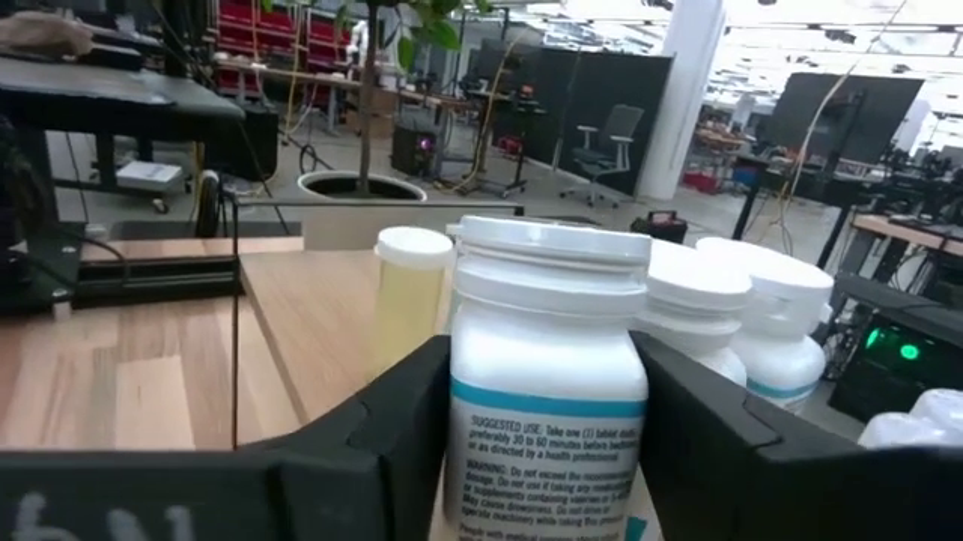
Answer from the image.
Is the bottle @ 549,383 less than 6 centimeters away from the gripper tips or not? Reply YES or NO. YES
